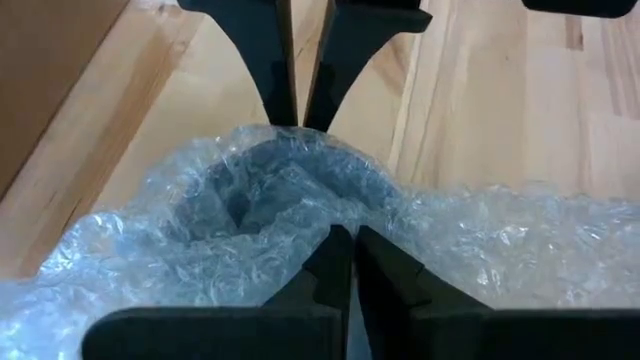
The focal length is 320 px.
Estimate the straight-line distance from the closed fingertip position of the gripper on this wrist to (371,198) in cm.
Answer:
2.9

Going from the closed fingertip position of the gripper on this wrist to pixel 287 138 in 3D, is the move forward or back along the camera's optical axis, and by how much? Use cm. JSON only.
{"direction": "forward", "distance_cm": 2.6}

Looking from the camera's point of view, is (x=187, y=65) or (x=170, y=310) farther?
(x=187, y=65)

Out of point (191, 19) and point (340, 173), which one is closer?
point (340, 173)

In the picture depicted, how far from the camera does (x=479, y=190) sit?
0.219 meters

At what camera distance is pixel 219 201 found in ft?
0.457

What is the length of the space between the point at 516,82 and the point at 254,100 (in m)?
0.209

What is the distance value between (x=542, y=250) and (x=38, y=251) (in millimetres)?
319

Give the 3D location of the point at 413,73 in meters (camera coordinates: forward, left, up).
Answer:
(0.261, -0.073, 0.089)

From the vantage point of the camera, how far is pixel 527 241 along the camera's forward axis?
8.02 inches

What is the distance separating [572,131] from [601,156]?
1.01 inches

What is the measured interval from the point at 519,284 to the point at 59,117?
1.117 feet

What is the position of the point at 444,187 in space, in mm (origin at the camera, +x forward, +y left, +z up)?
(221, -83, -3)

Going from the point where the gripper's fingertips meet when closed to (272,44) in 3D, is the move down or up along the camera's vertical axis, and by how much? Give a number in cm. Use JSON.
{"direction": "up", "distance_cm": 6.7}

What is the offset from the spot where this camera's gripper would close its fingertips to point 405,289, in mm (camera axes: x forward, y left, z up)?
(-46, -6, -2)

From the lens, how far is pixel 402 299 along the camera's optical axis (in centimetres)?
6.1

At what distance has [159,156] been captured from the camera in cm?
23.0

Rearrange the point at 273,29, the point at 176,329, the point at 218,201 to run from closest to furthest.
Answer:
1. the point at 176,329
2. the point at 273,29
3. the point at 218,201

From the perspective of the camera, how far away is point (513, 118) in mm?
244

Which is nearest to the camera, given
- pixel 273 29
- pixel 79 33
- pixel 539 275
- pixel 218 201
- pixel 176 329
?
pixel 176 329

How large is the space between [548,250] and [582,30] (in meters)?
0.211

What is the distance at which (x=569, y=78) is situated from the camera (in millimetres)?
259

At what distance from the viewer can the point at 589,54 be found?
10.61 inches

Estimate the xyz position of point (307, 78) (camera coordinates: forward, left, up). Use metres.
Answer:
(0.257, 0.012, 0.083)

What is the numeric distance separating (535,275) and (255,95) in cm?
22.7

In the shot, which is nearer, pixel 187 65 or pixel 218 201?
pixel 218 201

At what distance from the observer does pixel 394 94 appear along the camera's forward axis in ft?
0.829
